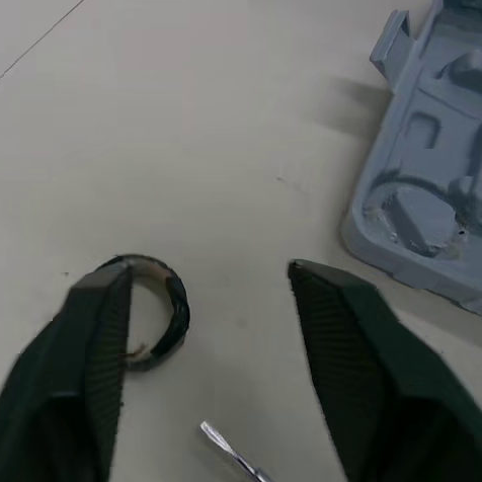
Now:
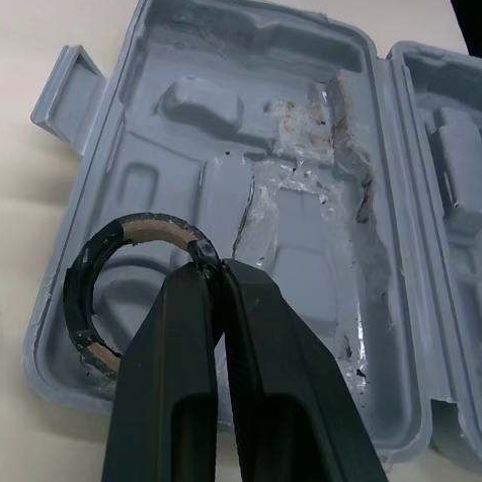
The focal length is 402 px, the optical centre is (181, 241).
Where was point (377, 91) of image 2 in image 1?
out of view
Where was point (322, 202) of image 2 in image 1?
out of view
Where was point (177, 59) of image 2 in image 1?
[459, 38]
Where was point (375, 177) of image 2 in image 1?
out of view
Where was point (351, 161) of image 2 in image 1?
out of view
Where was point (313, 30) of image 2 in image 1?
out of view
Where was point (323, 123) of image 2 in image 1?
out of view
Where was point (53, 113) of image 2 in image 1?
[383, 56]
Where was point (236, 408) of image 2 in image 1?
on the gripper
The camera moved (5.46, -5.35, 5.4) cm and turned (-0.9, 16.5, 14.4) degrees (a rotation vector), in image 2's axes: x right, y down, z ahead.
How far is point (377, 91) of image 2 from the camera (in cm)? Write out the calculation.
Same point in image 1: out of view, so can't triangulate
Estimated depth ≈ 17.4 cm
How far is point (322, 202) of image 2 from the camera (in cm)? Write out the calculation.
Same point in image 1: out of view, so can't triangulate
Estimated depth ≈ 16.0 cm
